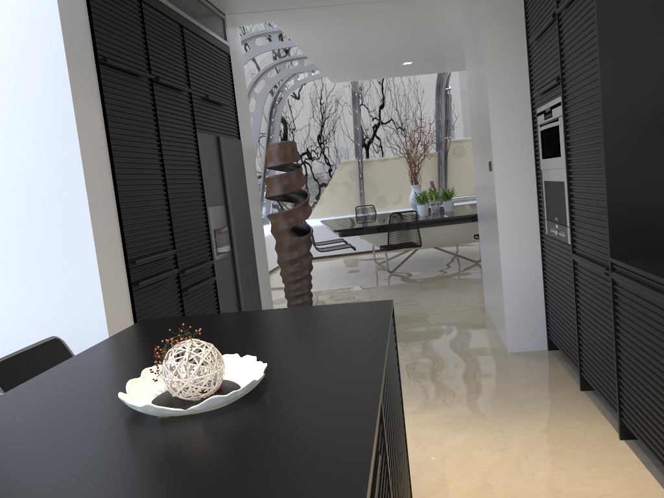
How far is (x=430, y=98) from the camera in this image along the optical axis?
10464mm

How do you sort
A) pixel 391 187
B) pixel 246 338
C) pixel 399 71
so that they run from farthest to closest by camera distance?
pixel 391 187
pixel 399 71
pixel 246 338

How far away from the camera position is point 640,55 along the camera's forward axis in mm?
2449

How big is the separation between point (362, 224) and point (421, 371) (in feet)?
13.2

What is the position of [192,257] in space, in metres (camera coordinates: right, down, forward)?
(-0.95, 0.06, 3.94)

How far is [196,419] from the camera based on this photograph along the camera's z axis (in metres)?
1.19

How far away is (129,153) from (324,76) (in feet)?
20.9

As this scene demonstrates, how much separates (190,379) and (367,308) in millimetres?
911

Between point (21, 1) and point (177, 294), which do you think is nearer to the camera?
point (21, 1)

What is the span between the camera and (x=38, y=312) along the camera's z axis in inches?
114

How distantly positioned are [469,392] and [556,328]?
821 millimetres

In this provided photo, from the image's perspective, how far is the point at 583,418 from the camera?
2923 millimetres

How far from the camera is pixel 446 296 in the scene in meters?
6.21

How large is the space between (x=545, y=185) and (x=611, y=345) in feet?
4.37

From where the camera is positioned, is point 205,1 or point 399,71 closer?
point 205,1

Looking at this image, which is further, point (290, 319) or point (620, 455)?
point (620, 455)

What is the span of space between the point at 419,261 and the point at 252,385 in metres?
7.84

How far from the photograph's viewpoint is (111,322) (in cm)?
288

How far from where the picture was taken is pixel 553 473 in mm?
2441

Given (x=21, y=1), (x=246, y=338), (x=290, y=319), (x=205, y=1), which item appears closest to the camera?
(x=246, y=338)

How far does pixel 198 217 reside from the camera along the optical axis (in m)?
4.08

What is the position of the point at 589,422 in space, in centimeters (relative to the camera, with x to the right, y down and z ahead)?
(129, 87, 287)

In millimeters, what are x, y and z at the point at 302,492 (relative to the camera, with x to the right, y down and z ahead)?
(-44, 364, 860)
